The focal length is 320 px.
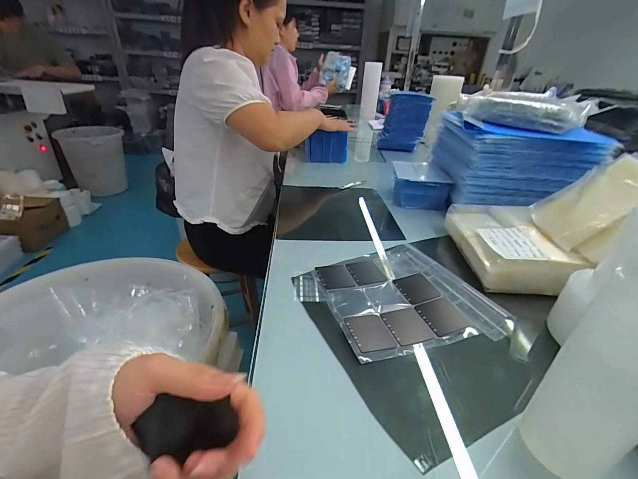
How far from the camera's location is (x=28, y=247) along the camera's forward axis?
1669mm

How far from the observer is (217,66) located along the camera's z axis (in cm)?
72.8

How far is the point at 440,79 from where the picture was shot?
3.894 feet

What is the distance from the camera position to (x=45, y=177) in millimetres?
2104

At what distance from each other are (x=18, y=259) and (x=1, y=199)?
0.332 m

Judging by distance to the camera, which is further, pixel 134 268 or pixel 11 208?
pixel 11 208

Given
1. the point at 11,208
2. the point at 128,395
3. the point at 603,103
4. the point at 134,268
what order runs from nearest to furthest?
the point at 128,395 → the point at 134,268 → the point at 603,103 → the point at 11,208

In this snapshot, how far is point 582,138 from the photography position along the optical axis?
0.552 meters

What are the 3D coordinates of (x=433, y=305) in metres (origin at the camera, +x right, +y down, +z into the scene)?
(0.156, 0.090, 0.431)

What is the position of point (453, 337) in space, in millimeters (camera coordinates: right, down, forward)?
(163, 120, 385)

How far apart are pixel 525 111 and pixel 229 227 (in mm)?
734

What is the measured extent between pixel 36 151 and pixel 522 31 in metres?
2.782

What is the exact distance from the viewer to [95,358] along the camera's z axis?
21.6 cm

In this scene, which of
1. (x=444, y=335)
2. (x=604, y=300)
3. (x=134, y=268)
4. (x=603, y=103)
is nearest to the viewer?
(x=604, y=300)

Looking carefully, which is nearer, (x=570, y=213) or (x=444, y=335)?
(x=444, y=335)

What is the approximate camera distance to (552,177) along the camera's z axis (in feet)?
1.965

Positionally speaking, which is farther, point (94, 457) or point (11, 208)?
point (11, 208)

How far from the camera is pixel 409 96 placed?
1062 mm

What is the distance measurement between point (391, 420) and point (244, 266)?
0.744m

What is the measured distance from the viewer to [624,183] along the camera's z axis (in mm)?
409

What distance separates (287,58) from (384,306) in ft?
5.072

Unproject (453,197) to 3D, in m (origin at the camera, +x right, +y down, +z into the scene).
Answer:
(0.284, -0.090, 0.669)

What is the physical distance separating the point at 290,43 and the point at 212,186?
1.279m
